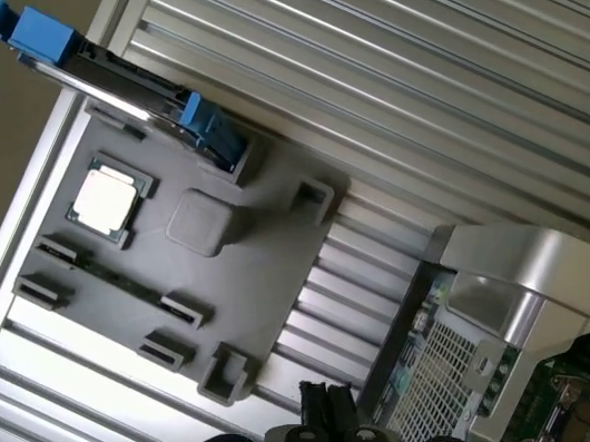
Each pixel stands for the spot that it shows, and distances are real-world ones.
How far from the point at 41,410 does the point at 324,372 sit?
243mm

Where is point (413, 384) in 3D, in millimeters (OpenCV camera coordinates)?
(80, 111, 293)

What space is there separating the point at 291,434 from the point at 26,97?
4.706ft

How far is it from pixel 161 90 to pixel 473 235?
0.195 meters

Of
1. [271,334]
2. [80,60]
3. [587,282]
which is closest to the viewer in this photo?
[587,282]

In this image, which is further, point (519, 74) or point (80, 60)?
point (519, 74)

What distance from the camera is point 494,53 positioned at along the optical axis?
1.202 feet

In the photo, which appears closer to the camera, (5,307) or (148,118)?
(148,118)

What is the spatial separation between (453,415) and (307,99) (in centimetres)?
25.9

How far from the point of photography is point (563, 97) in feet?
1.197

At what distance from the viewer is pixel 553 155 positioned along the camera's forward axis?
1.194 ft

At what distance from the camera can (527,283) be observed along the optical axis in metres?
0.196

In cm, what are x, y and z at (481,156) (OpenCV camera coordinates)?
(15.5, -5.3, 36.5)

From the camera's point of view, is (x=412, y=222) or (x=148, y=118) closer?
(x=148, y=118)

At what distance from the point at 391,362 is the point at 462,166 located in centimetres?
17.0

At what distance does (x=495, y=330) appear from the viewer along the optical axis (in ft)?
0.697

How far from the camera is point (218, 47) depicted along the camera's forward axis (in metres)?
0.370

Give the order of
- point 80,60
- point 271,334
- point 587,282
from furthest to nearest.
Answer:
point 271,334
point 80,60
point 587,282

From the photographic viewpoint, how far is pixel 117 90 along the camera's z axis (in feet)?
0.699

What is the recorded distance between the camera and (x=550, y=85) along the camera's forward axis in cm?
36.5

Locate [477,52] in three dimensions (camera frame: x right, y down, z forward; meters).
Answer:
(0.151, -0.140, 0.367)

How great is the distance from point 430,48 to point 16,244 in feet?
1.273

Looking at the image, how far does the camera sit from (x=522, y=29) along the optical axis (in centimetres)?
36.6
